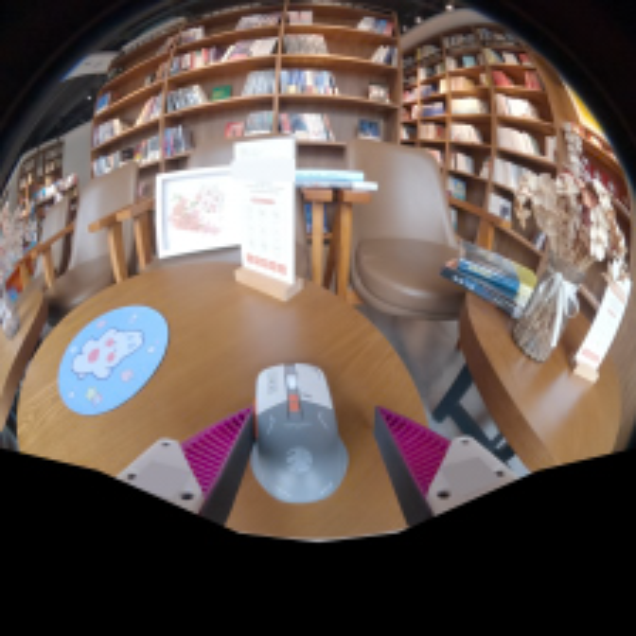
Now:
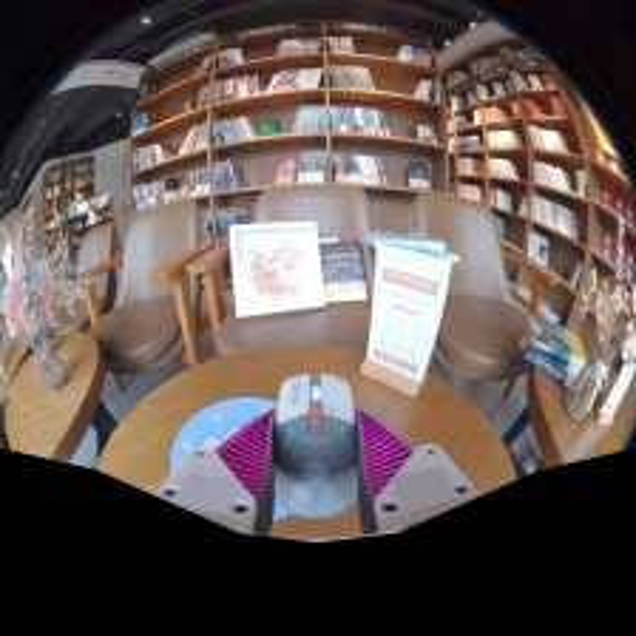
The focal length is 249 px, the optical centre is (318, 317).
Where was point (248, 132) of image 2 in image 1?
[200, 98]
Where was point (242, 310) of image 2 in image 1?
[164, 251]
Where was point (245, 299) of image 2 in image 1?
[167, 241]
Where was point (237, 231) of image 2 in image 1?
[162, 179]
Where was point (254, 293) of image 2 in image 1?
[176, 235]
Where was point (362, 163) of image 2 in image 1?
[308, 120]
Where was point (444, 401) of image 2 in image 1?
[322, 307]
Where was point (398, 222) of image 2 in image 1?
hidden
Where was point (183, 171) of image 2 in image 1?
[138, 141]
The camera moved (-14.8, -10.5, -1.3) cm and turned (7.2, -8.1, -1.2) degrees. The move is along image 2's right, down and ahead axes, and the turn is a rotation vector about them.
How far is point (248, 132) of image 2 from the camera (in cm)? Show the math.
Match in image 1: (200, 98)
Lens distortion: too large to triangulate
Estimated depth ≈ 134.2 cm
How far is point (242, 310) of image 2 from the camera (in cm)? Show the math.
Match in image 1: (164, 251)
Lens distortion: too large to triangulate
Estimated depth ≈ 74.0 cm
